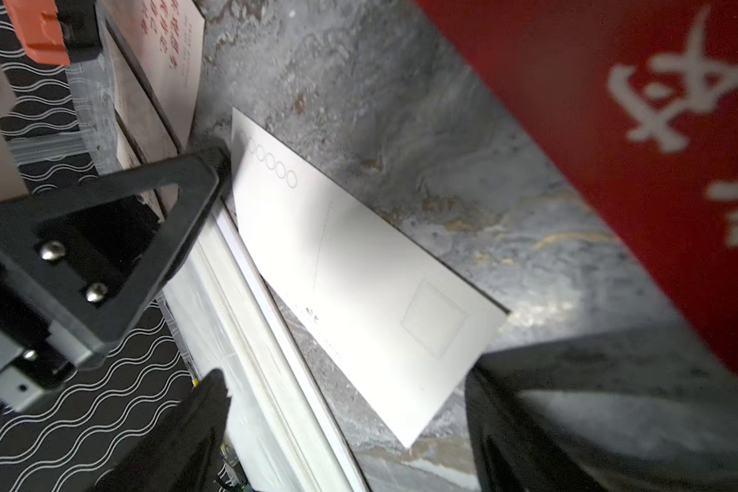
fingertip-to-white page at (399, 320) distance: 30 mm
